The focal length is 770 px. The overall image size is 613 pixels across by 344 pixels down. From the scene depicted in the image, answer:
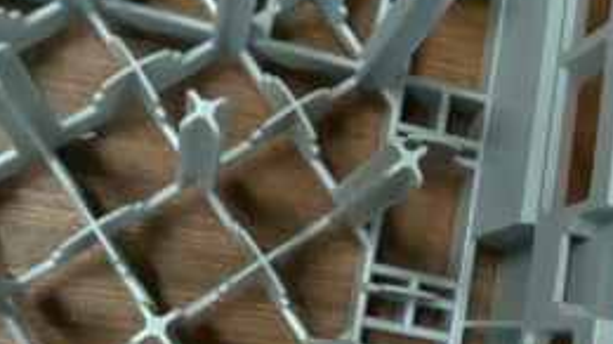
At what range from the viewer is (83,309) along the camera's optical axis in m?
0.258

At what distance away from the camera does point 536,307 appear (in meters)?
0.217

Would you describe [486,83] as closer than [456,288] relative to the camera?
No

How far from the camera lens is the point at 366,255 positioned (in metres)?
0.263

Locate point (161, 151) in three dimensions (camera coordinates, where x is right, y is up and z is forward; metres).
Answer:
(-0.050, 0.007, 0.274)

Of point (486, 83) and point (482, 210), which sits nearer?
point (482, 210)

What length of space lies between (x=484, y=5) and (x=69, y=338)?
199 millimetres

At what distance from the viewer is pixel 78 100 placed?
0.274 m

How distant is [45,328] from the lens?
0.837 feet

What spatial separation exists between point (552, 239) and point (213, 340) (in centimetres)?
11.9

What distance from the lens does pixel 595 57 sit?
0.742ft

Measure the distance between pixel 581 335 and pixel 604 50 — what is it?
3.36 inches

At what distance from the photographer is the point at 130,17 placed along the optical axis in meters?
0.268

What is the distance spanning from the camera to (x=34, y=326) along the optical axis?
255 mm

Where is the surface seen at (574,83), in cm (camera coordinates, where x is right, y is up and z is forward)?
(8.6, 2.8, 24.0)

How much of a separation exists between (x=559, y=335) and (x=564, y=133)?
2.50 inches

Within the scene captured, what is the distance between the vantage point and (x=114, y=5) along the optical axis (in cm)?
26.6

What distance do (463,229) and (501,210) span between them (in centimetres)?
2.5

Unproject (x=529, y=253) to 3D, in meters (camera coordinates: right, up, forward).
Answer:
(0.072, -0.026, 0.241)

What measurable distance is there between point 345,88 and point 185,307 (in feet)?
0.307
